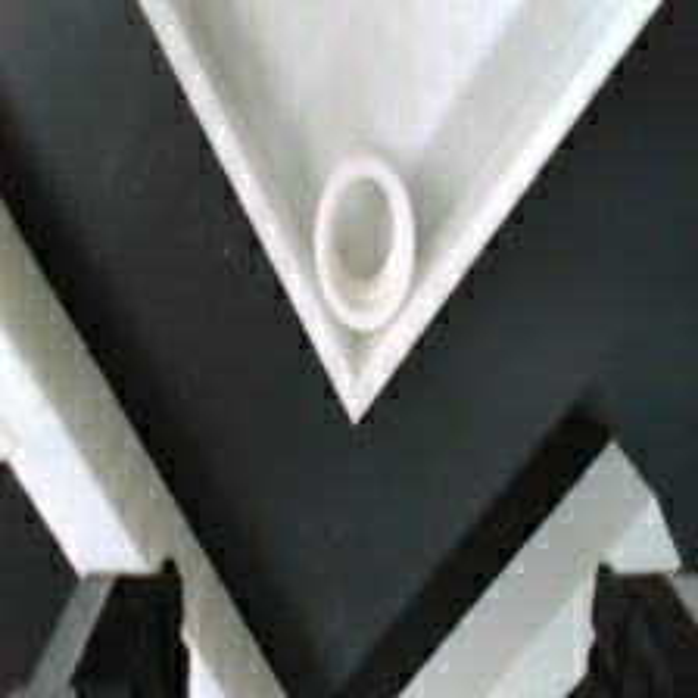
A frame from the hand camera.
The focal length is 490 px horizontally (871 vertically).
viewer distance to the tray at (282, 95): 17.5 centimetres.
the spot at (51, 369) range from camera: 17.1 centimetres.
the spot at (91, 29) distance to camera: 17.0 centimetres.
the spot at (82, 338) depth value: 18.8 centimetres.
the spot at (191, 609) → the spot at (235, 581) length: 2.9 centimetres.
